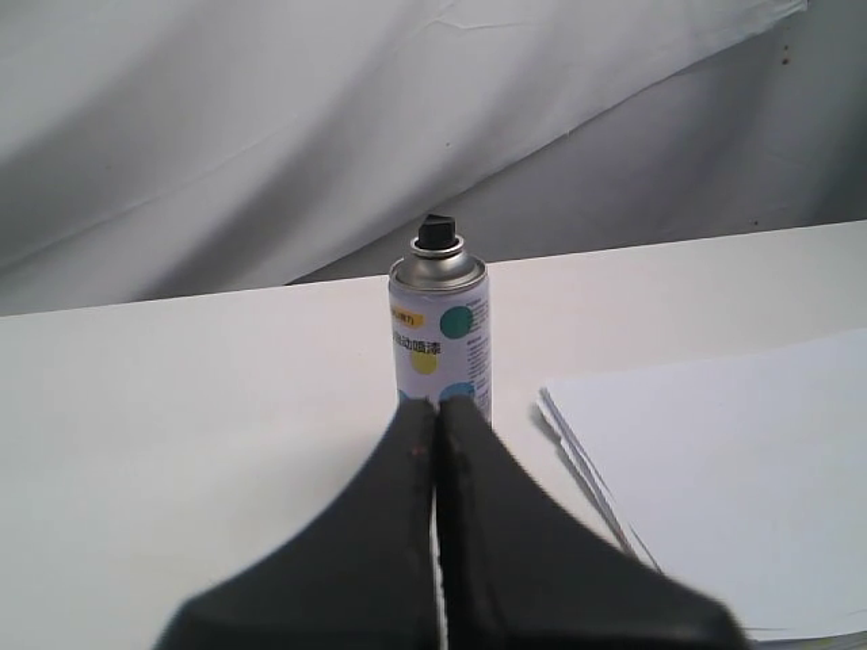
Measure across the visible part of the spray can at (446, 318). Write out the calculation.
Physical span: about 5.8 cm
Edges: (392, 320), (490, 318)
Span in the image = sqrt((490 - 392)^2 + (320 - 318)^2) = 98 px
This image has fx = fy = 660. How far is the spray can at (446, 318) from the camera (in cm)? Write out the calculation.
Distance = focal length * physical span / span in the image = 660 * 5.8 / 98 = 39.1 cm
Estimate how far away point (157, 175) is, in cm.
86.2
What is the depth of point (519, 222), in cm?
100.6
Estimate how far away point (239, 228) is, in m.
0.913
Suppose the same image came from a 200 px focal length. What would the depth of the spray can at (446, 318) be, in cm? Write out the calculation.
Distance = focal length * physical span / span in the image = 200 * 5.8 / 98 = 11.8 cm
